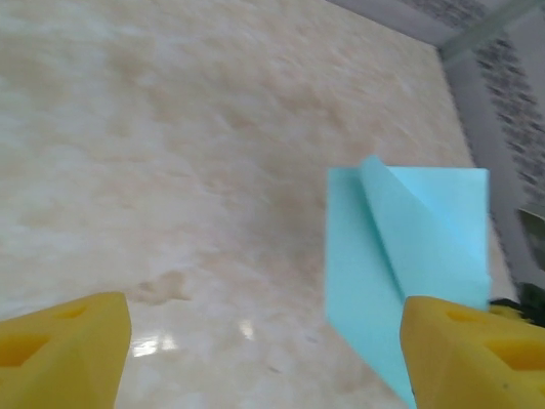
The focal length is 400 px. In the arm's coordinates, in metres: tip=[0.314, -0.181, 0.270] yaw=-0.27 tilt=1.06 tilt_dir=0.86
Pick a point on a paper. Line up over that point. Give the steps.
Paper: at (407, 230)
Going straight down, the gripper lands at: (44, 344)
Offset right in the image: about 0.135 m
Offset up in the image: about 0.057 m
Image right, in the arm's axes = (cos(yaw), sin(yaw)) = (cos(-0.27), sin(-0.27)) = (0.964, -0.267)
Image up, in the arm's axes = (-sin(yaw), cos(yaw)) = (0.267, 0.964)
Move = offset right * image right + offset up * image up = 0.135 * (0.964, -0.267) + 0.057 * (0.267, 0.964) = (0.145, 0.019) m
New position = tip + move = (0.314, -0.181) + (0.145, 0.019) = (0.459, -0.162) m
Distance to move = sqrt(0.145^2 + 0.019^2) = 0.146 m
Lined up before moving (within 0.02 m)? 0.146 >= 0.02, so no
